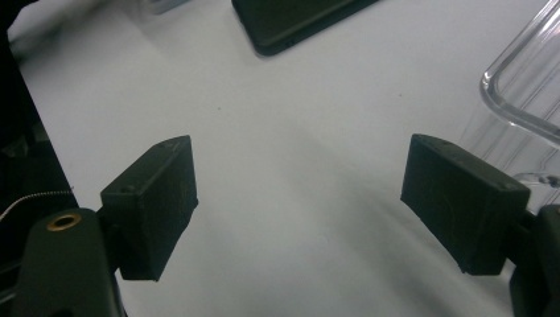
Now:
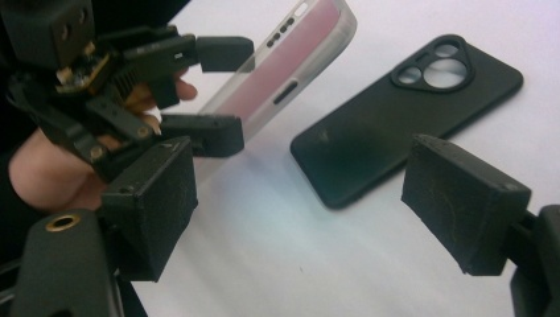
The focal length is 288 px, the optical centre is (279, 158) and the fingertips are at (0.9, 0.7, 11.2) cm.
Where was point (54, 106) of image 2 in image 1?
out of view
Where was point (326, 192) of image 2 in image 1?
[258, 34]
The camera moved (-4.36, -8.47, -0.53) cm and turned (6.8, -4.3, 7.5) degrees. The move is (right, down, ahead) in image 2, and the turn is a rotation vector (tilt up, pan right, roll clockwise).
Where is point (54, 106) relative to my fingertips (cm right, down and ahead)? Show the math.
In image 1: out of view, so can't triangulate
Estimated depth ≈ 15.4 cm
Right of the camera ≈ -12.2 cm
Down from the camera ≈ -2.8 cm
From the fingertips = (right, down, depth) - fingertips = (-12.2, -2.8, 15.4) - (0.9, 0.7, 11.2) = (-13.1, -3.5, 4.2) cm
Between the fingers? no
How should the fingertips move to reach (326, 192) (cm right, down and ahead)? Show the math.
In image 1: (258, 34)
Lens distortion: small
Corrected for the turn = (258, 34) rotated by (-6.8, 4.3, -7.5) degrees = (267, 75)
Shift in y = 75 - 192 = -117 px
Pixels from centre = 75 - 158 = -83 px
Depth = (focal length * move down - pixels from centre * move ahead) / shift = (288 * (-8.47) - (-83) * (-0.53)) / (-117) = (-2439.36 - 43.99) / (-117) = -2483.35 / (-117) = 21.2 cm
Right of the camera = (x - centre x) * depth / focal length = (326 - 279) * 21.2 / 288 = 3.5 cm
Down from the camera = (y - centre y) * depth / focal length = (192 - 158) * 21.2 / 288 = 2.5 cm
From the fingertips = (right, down, depth) - fingertips = (3.5, 2.5, 21.2) - (0.9, 0.7, 11.2) = (2.6, 1.8, 10.0) cm
Between the fingers? no
